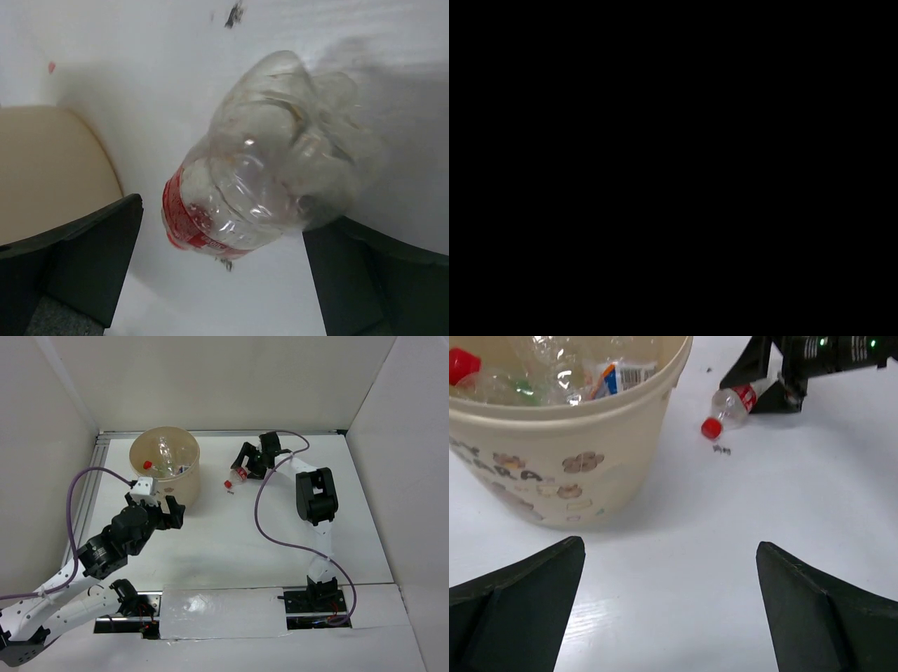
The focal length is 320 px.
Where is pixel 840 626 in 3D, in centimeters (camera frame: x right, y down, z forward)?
(3.8, 2.8, 7.0)

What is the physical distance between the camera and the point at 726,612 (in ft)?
1.308

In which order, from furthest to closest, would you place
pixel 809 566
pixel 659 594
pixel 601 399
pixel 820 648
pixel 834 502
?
pixel 834 502 → pixel 659 594 → pixel 601 399 → pixel 809 566 → pixel 820 648

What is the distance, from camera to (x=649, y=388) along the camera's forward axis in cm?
22.0

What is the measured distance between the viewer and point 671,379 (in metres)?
0.240

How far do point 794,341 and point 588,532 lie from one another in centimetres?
37.3

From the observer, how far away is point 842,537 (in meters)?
0.478

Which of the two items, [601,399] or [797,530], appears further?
[797,530]

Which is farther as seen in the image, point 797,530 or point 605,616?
point 797,530

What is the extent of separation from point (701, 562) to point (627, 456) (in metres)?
0.195

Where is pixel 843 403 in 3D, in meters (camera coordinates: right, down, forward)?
(0.327, -0.195, 0.604)

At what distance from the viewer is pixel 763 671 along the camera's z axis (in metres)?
0.377

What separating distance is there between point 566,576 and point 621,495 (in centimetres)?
25.1

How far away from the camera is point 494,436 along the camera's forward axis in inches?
7.88

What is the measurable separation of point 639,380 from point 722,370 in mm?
323

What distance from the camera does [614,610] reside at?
37.5cm

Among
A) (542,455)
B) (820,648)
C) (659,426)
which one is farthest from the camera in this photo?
(659,426)

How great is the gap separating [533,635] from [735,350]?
0.624m

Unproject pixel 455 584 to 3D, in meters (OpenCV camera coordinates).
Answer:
(-0.243, 0.090, 0.356)

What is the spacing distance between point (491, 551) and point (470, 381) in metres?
0.193

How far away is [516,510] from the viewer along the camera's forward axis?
0.355 m

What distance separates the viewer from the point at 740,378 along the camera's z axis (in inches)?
17.64
